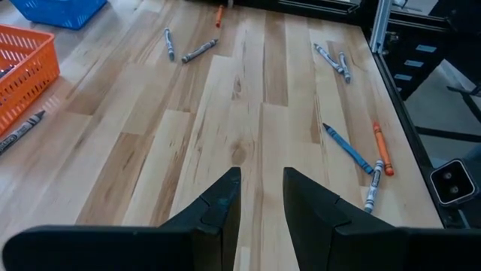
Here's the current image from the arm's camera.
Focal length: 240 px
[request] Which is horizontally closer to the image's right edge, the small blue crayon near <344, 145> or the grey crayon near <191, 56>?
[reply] the small blue crayon
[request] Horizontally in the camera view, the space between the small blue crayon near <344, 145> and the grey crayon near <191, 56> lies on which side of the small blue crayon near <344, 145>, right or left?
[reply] left
